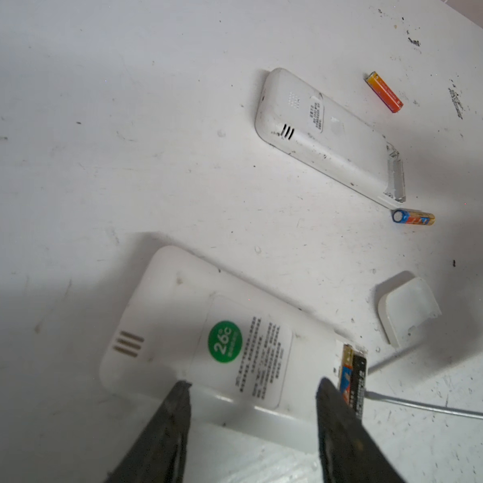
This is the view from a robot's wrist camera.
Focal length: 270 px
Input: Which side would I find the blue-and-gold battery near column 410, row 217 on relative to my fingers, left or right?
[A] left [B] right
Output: B
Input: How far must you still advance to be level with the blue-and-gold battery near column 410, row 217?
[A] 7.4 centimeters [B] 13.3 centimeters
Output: B
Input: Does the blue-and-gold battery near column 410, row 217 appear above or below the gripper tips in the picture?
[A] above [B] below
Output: A
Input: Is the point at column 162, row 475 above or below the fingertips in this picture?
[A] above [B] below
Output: B
